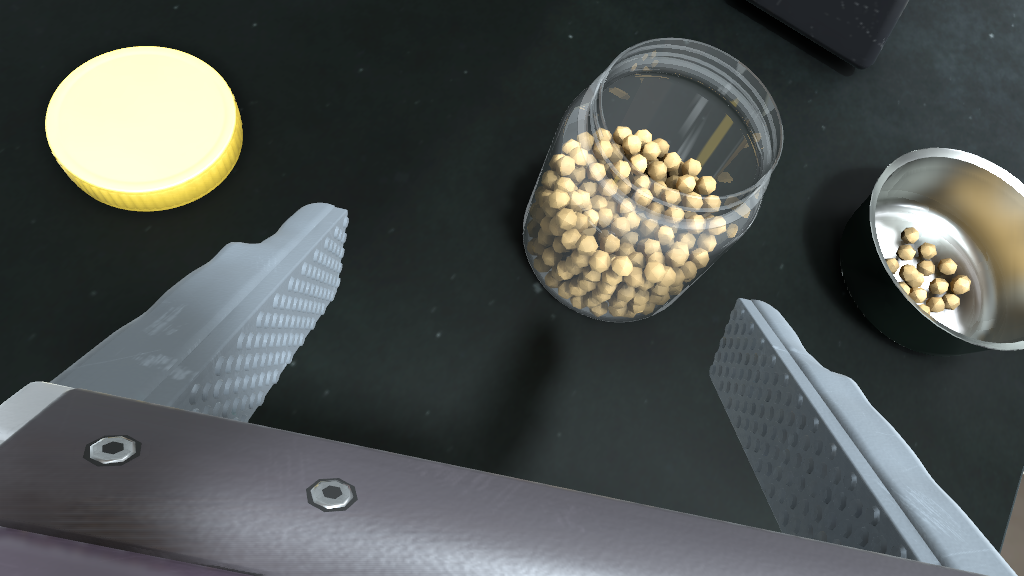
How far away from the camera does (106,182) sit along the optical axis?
27.9 cm

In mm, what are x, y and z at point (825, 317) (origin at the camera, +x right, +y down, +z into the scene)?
(148, 14, 331)

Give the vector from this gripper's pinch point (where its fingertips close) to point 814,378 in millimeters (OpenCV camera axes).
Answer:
(56, 17, -42)

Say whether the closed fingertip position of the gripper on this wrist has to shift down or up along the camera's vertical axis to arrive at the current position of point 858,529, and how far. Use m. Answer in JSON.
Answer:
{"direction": "down", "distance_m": 0.036}

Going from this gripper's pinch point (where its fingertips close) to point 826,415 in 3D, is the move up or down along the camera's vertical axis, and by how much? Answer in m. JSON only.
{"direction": "down", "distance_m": 0.022}

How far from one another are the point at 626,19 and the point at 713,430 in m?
0.22

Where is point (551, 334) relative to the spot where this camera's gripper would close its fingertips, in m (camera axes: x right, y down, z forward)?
(0.011, 0.018, 0.119)

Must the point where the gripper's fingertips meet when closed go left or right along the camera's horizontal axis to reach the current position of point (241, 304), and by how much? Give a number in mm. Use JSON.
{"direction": "left", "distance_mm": 53}

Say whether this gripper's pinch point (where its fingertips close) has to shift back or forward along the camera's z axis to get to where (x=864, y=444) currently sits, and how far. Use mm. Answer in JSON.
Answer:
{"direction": "back", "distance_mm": 63}

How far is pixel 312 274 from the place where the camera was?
15.4cm

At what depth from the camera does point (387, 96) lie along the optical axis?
337 mm

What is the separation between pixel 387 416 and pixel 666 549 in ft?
0.72

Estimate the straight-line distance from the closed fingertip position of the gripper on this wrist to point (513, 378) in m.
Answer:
0.11

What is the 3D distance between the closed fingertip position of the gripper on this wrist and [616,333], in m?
0.13

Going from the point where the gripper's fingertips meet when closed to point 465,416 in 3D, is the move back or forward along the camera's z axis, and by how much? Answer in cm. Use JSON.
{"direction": "forward", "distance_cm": 9.9}

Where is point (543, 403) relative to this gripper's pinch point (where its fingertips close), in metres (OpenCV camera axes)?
(0.007, 0.046, 0.106)

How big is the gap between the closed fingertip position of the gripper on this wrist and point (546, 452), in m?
0.12

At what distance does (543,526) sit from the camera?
6.9 cm

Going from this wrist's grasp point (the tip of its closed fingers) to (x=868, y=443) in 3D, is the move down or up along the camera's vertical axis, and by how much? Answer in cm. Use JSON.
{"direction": "down", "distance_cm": 2.5}
